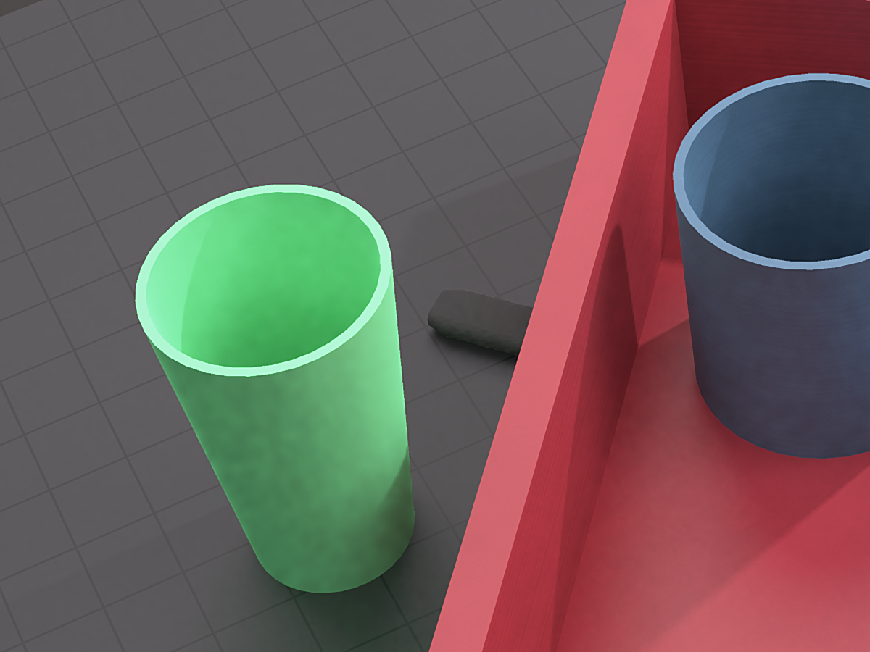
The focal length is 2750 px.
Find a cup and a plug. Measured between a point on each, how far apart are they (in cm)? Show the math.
Cup: at (307, 414), depth ~ 75.4 cm
Plug: at (481, 319), depth ~ 88.2 cm
Difference in the image plane ~ 5.6 cm
Depth difference = 88.2 - 75.4 = 12.8 cm
Total distance = sqrt(difference in the image plane**2 + depth difference**2) = sqrt(5.6**2 + 12.8**2) = 14.0 cm
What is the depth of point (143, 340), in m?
0.909
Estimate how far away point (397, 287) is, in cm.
90.8
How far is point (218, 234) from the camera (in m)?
0.788
